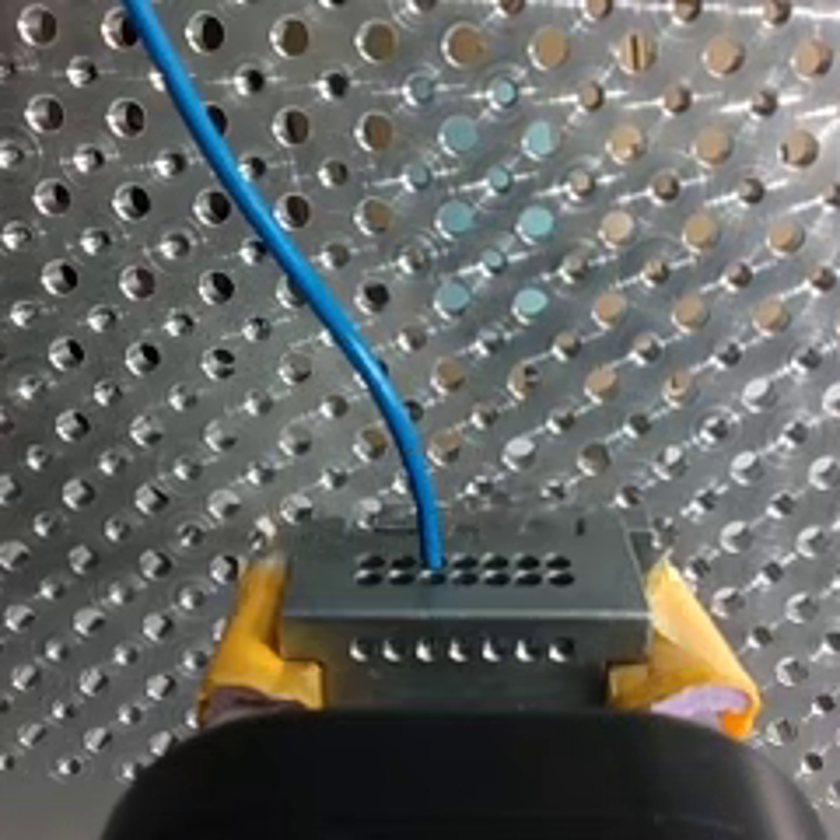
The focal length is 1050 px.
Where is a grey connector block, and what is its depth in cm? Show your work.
Position in the image: (498, 631)
Edges: (285, 609), (645, 609)
Apparent size = 645 - 285 = 360 px
Actual size: about 4.4 cm
Depth = focal length * actual size / apparent size = 1050 * 4.4 / 360 = 12.8 cm
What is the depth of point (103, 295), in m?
0.273
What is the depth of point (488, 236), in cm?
26.2
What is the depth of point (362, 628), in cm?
12.9
